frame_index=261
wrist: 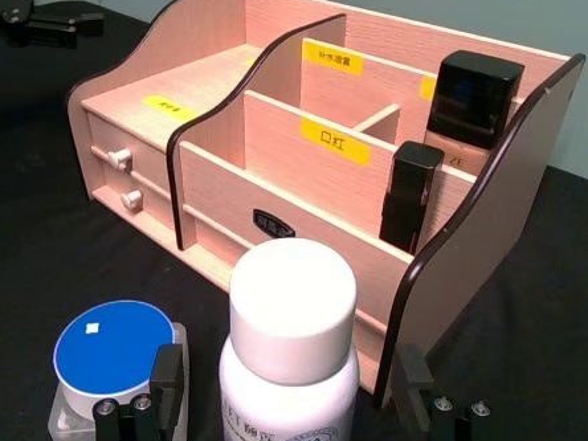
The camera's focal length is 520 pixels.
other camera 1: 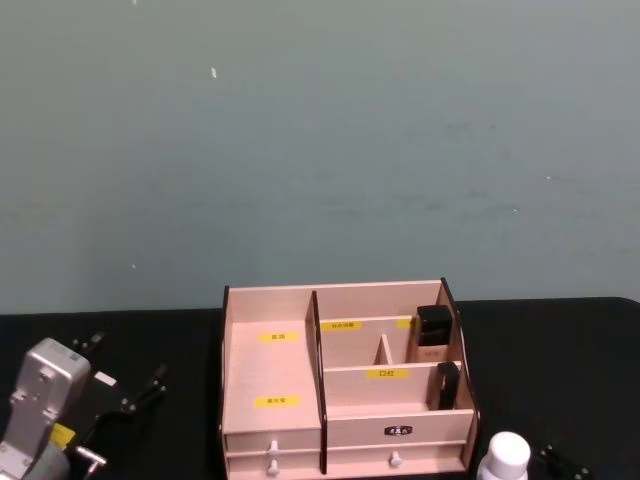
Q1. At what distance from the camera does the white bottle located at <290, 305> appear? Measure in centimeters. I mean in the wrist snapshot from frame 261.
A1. 13.7cm

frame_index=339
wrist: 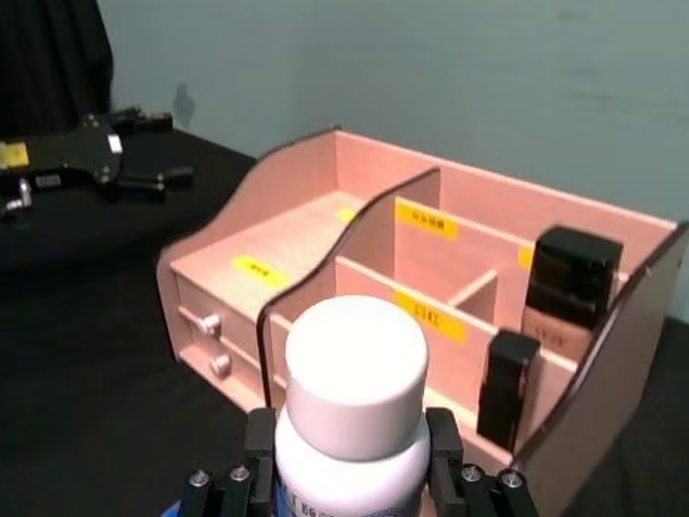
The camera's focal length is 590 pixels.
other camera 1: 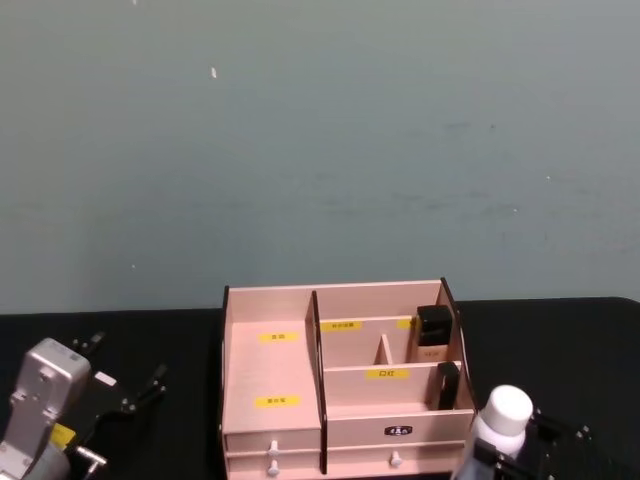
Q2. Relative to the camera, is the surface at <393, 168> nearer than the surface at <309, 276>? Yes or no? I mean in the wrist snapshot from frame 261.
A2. No

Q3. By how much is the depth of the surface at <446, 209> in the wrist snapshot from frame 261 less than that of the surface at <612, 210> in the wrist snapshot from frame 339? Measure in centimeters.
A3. 7.7cm

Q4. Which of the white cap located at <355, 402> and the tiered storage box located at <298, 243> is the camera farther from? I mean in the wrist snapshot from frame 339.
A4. The tiered storage box

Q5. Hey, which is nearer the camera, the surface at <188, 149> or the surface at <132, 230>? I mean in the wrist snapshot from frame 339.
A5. The surface at <132, 230>

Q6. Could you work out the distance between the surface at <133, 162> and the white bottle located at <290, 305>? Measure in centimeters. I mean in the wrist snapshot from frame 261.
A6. 25.4cm

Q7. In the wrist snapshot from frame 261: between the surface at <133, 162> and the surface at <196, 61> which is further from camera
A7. The surface at <196, 61>

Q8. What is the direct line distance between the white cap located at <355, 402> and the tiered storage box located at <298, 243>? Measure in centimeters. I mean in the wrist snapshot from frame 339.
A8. 31.5cm

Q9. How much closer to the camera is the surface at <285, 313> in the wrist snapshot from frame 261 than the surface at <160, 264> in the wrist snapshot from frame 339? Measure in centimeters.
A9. 27.2cm

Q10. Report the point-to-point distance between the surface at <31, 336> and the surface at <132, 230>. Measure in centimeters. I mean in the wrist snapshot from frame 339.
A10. 19.3cm

